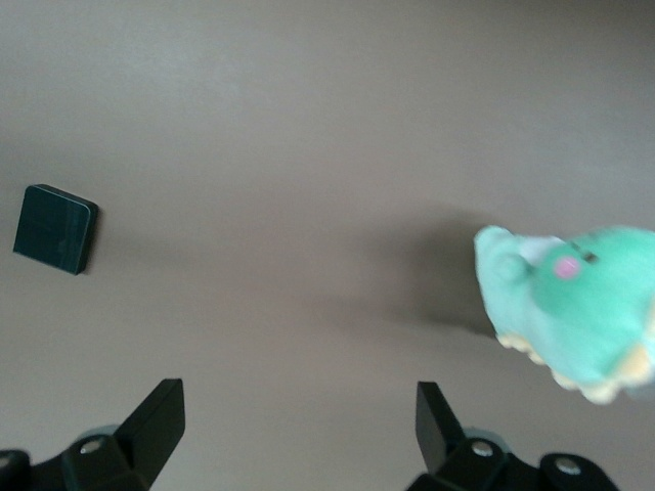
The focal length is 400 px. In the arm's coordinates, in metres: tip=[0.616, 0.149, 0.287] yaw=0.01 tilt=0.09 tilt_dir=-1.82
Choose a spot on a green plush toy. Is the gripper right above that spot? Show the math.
Green plush toy: pixel (569, 302)
Spot straight below the gripper: (324, 247)
Offset right in the picture ~ 0.183 m
Offset up in the picture ~ -0.009 m
Picture right, in the arm's axes = (cos(yaw), sin(yaw)) = (cos(0.01), sin(0.01)) = (1.000, 0.010)
Picture up, in the arm's axes = (-sin(yaw), cos(yaw)) = (-0.010, 1.000)
Move = offset right * picture right + offset up * picture up = 0.183 * (1.000, 0.010) + (-0.009) * (-0.010, 1.000) = (0.183, -0.007) m
Goal = tip + move = (0.616, 0.149) + (0.183, -0.007) = (0.799, 0.142) m
Length of the move = sqrt(0.183**2 + (-0.007)**2) = 0.183 m
Lined up (within 0.02 m)? 0.183 >= 0.02, so no
